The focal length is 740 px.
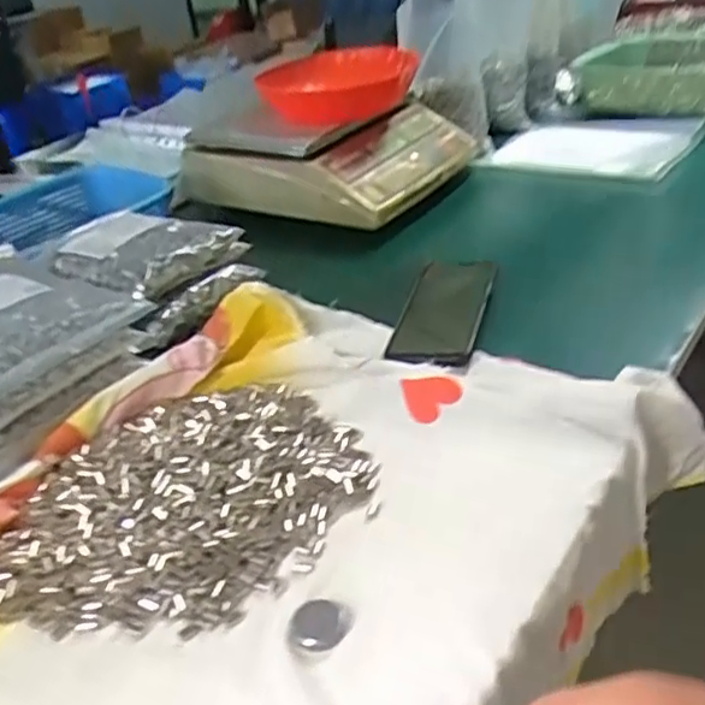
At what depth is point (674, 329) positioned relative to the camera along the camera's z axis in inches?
54.12

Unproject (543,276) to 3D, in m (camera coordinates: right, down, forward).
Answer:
(0.308, -0.123, 1.189)

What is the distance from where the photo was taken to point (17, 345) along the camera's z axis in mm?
542

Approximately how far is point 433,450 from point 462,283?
22.8 centimetres

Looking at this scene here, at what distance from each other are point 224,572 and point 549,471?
220 millimetres

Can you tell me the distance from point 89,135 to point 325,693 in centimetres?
117.3

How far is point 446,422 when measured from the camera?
1.776 feet

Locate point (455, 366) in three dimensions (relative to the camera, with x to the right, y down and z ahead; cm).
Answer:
(8.4, 1.1, 60.2)

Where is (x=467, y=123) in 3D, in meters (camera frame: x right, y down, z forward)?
(0.155, -0.310, 0.994)

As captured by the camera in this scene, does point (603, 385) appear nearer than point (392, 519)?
No

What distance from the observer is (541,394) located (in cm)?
53.6

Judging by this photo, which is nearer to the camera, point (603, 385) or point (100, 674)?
point (100, 674)

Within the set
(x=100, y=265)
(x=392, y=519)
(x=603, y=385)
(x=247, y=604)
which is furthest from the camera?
(x=100, y=265)

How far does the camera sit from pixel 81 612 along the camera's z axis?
0.446m

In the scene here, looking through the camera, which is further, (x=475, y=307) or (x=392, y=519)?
(x=475, y=307)

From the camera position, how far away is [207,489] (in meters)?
0.500

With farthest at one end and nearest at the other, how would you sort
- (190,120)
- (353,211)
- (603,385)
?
(190,120)
(353,211)
(603,385)

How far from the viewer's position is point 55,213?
3.565 feet

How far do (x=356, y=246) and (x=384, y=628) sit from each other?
548 mm

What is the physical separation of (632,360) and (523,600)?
1090 millimetres

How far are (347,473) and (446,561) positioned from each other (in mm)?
100

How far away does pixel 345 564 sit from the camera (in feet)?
1.486

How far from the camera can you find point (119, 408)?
599 mm
